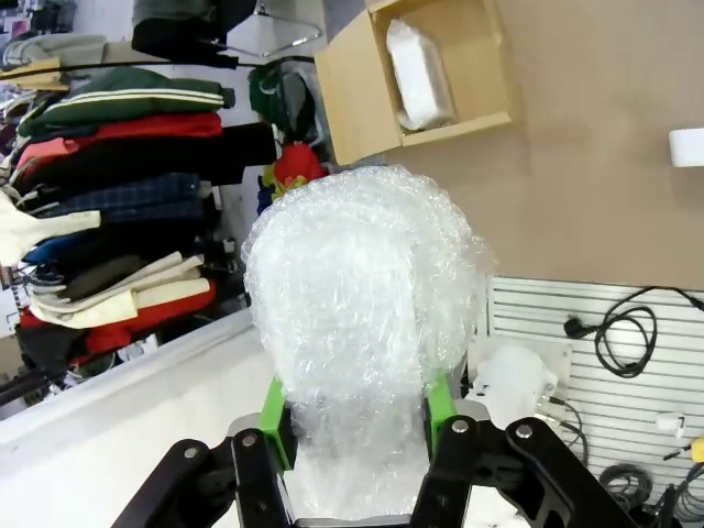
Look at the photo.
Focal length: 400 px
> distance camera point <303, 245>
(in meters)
I'd estimate 0.12 meters.
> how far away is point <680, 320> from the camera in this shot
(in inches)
Around 22 inches.
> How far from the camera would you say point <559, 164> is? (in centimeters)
It's about 54 centimeters away.
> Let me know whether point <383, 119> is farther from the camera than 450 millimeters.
yes
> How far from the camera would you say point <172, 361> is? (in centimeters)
Depth: 148 centimeters.
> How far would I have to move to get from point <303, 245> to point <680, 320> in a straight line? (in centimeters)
Somewhere around 77 centimeters.
